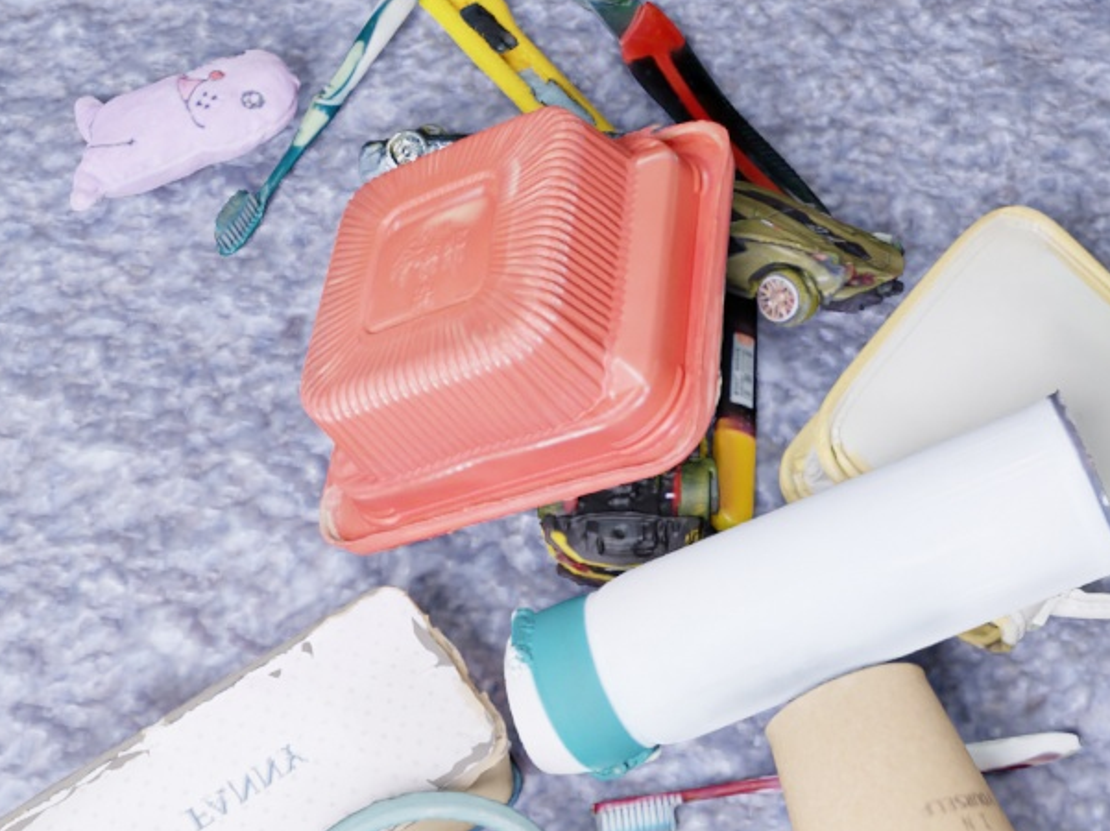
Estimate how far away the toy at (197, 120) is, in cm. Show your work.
Edges: (81, 154), (298, 89)
Real span across the line of sight ≈ 10.2 cm
Apparent span = √((298 − 81)² + (154 − 89)²) = 227 px
Focal length ≈ 1690 px
Distance = focal length × real span ÷ apparent span = 1690 × 10.2 ÷ 227 = 75.9 cm
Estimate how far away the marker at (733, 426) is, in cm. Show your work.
Edges: (735, 294), (730, 528)
Real span across the line of sight ≈ 9.9 cm
Apparent span = √((735 − 730)² + (528 − 294)²) = 234 px
Distance = focal length × real span ÷ apparent span = 1690 × 9.9 ÷ 234 = 71.5 cm
